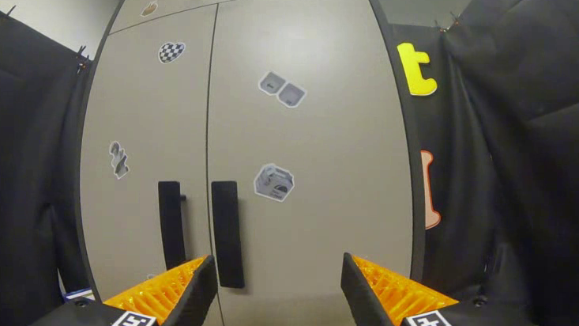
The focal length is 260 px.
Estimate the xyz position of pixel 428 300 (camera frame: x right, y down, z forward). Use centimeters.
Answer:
(6.1, 6.9, 8.3)

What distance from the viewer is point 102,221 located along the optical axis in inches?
12.14

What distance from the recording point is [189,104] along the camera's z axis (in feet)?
1.048

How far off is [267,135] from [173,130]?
0.435 ft

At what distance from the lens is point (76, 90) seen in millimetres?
959

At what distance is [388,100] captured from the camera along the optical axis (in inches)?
11.51

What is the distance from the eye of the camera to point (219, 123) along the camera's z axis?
312mm

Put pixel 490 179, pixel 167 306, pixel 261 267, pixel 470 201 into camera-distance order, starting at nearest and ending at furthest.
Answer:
pixel 167 306
pixel 261 267
pixel 490 179
pixel 470 201

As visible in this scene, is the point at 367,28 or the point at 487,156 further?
the point at 487,156

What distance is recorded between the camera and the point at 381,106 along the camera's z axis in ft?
0.961

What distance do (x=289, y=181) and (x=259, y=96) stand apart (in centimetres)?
12.7

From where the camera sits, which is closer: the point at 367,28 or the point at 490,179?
the point at 367,28

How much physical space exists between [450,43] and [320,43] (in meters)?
0.608

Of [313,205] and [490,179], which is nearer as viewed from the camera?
[313,205]

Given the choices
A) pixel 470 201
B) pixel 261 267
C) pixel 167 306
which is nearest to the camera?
pixel 167 306

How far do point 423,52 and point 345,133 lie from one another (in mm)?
826

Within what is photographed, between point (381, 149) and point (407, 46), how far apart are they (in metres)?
0.937

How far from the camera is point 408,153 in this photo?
28.3 cm

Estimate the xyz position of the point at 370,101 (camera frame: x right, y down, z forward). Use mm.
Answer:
(102, -85, 295)

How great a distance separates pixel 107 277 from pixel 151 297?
0.349 metres

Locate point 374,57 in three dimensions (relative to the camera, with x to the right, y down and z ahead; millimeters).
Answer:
(117, -161, 302)

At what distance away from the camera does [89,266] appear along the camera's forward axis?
30.3cm

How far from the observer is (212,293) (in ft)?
0.427
